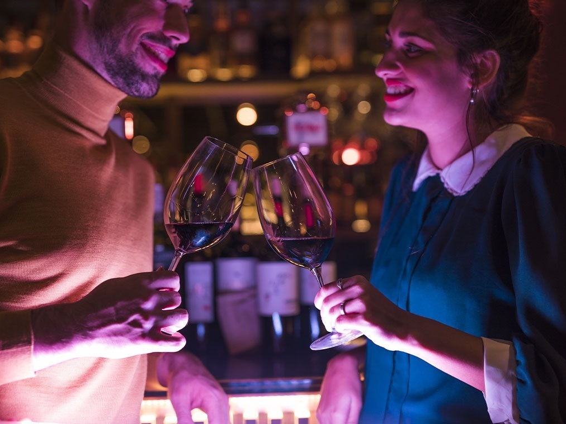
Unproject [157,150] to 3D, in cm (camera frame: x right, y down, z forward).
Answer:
(-81, -40, 348)

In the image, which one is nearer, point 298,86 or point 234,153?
point 234,153

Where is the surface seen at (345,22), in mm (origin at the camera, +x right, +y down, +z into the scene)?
(275, -828, 2343)

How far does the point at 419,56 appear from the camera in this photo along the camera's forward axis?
1157mm

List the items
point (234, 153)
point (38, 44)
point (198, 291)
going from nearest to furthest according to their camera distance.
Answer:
point (234, 153)
point (198, 291)
point (38, 44)

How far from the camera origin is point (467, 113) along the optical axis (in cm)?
116

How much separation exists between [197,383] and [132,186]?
17.5 inches

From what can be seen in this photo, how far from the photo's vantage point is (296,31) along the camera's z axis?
2332mm

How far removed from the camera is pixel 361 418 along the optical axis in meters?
1.18

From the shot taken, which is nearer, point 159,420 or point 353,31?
point 159,420

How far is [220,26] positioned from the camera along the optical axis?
2.42 metres

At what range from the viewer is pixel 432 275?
106cm

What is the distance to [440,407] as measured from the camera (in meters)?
1.03

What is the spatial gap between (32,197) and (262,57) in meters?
1.60

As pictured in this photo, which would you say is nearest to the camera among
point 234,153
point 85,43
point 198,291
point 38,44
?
point 234,153

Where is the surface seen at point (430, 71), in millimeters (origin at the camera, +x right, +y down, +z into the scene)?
(313, -297, 1139)

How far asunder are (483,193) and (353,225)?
51.0 inches

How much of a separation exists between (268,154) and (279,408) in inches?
89.0

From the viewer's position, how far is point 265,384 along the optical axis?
125cm

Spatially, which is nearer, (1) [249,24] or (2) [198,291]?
(2) [198,291]

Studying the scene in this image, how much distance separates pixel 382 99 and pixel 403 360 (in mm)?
1726

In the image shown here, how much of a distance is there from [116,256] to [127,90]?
0.37 meters

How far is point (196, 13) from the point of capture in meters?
2.56
